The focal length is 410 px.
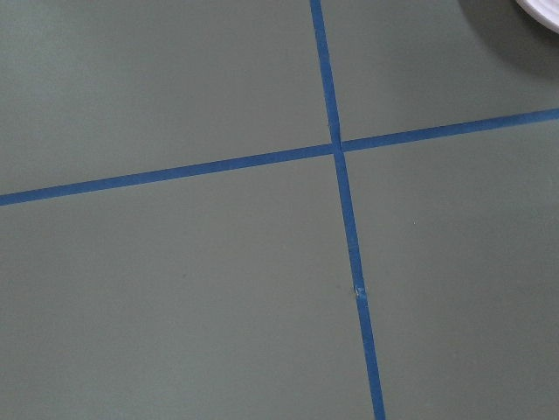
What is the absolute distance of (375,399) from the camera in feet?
1.24

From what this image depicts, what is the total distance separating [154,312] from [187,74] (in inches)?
8.99

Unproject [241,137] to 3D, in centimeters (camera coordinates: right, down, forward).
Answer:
(-3.6, -7.0, 38.4)

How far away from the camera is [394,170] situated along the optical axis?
0.38 m

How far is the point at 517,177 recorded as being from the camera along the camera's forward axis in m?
0.38

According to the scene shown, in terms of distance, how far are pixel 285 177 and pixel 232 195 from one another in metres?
0.05

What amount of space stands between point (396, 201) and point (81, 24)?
1.133ft

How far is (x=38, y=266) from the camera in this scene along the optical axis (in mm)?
391

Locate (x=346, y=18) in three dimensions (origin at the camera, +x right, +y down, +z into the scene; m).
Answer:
(0.062, -0.182, 0.381)

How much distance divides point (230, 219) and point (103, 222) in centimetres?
12.2

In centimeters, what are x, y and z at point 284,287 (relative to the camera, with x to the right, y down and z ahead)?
(0.4, 7.1, 38.2)

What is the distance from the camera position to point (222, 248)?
0.39m

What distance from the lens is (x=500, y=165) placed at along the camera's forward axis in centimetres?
37.6

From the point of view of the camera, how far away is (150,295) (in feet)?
1.27

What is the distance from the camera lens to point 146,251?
0.39 m

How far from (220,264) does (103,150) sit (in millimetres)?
156

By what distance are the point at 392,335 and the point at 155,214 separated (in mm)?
250

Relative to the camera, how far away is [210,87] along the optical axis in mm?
386
